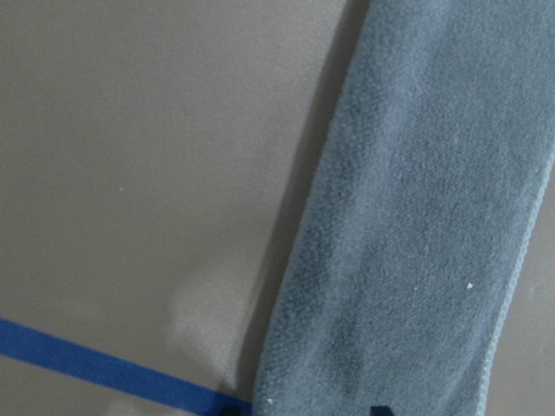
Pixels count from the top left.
Prompt: How far away does the grey cloth at (416, 243) sit from the point where this was shot in cm? A rough figure will do. Spell it out.
Response: seventeen centimetres

Prompt: Would you say the point at (445, 138) lies more than 7 centimetres from where the camera is? Yes or no?
Response: yes

Prompt: Between the point at (78, 139) and the point at (530, 157), how much farther out is the latter in cm? A rough figure will do. Spell it out.
Response: seven centimetres

Prompt: Give the depth of the point at (493, 228) relative to the camera. Report lengths in cm. A rough figure will do. Spell it out.
Response: eighteen centimetres

Prompt: is the camera less than 18 centimetres away from the point at (58, 260)
Yes or no?
Response: yes

Prompt: Report the depth value at the point at (430, 38). Report lengths in cm. A rough figure will do. Spell it out.
Response: sixteen centimetres

